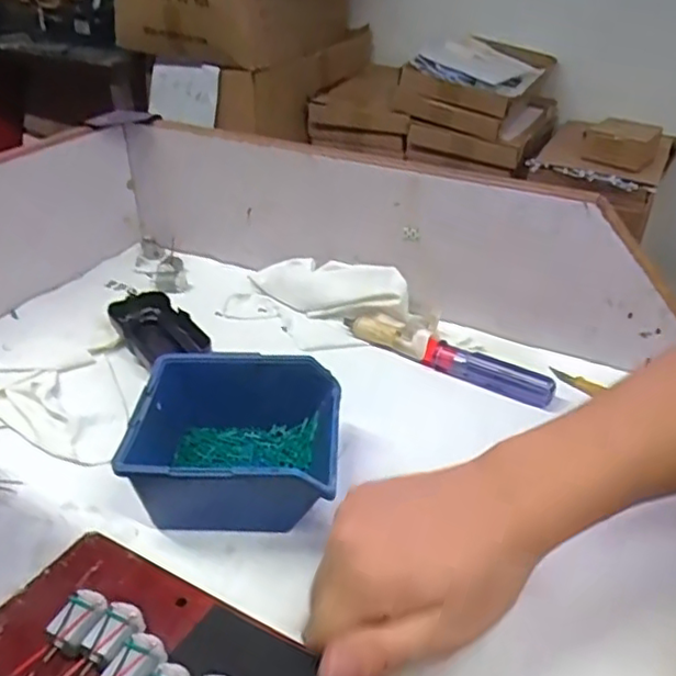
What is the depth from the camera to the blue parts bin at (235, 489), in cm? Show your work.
Opposite edges: (114, 454), (338, 454)
Actual span parallel to the image plane ≈ 14.1 cm
Apparent span = 338 − 114 = 224 px
Focal length ≈ 680 px
Depth = focal length × actual span ÷ apparent span = 680 × 14.1 ÷ 224 = 42.8 cm
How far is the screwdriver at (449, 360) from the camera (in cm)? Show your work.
Opposite edges: (345, 318), (552, 399)
Actual span parallel to the image plane ≈ 17.9 cm
Apparent span = √((552 − 345)² + (399 − 318)²) = 222 px
Depth = focal length × actual span ÷ apparent span = 680 × 17.9 ÷ 222 = 54.8 cm
